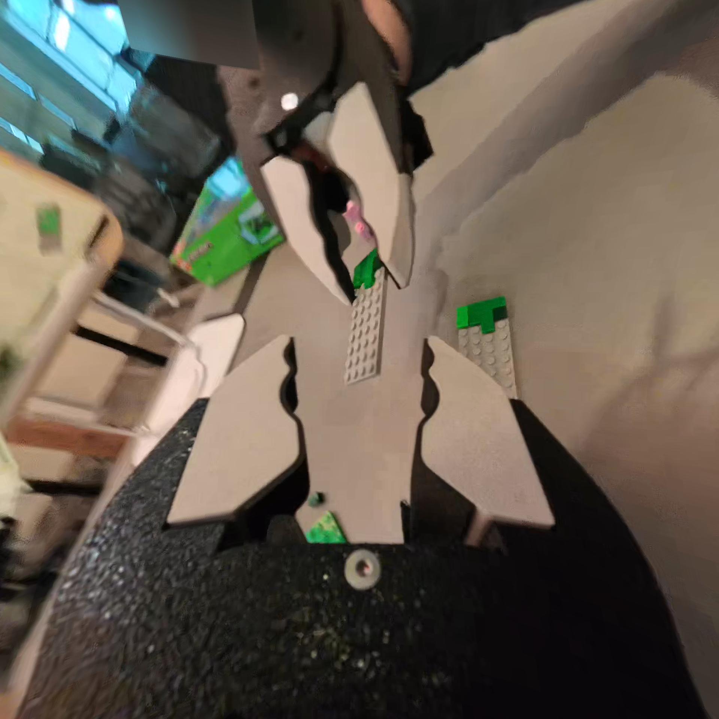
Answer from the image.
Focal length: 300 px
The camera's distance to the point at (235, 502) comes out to 2.5 inches.
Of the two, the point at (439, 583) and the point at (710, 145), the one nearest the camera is the point at (439, 583).
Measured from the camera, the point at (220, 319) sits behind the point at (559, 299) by 11.4 inches.
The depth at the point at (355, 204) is 13.0 inches.
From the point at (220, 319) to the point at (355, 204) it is 11.0 inches.
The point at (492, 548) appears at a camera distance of 2.4 inches.
